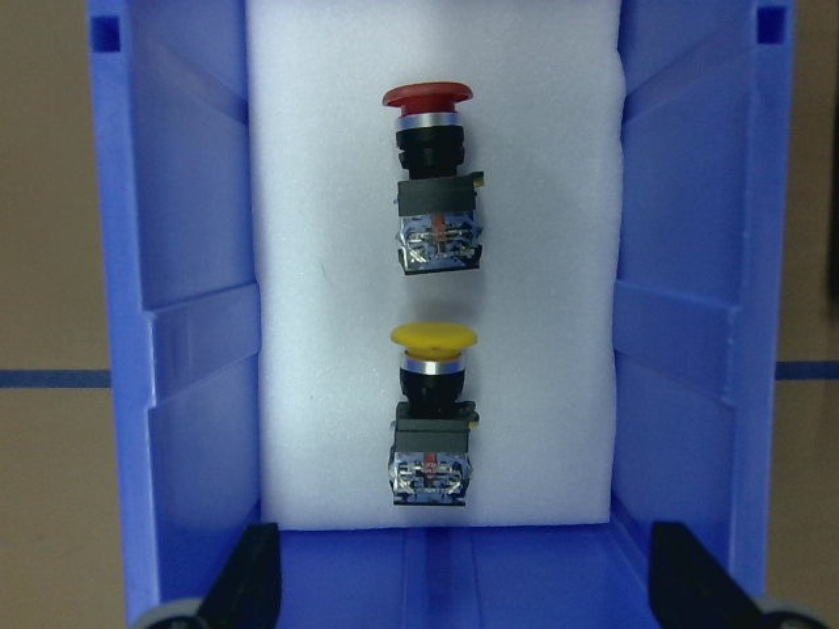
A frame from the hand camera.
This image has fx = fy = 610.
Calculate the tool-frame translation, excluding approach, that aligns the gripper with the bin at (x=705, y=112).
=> To line the gripper up with the bin at (x=705, y=112) in its own frame, it should move 8.2 centimetres right and 12.0 centimetres up.
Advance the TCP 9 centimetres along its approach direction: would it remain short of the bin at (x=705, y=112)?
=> No.
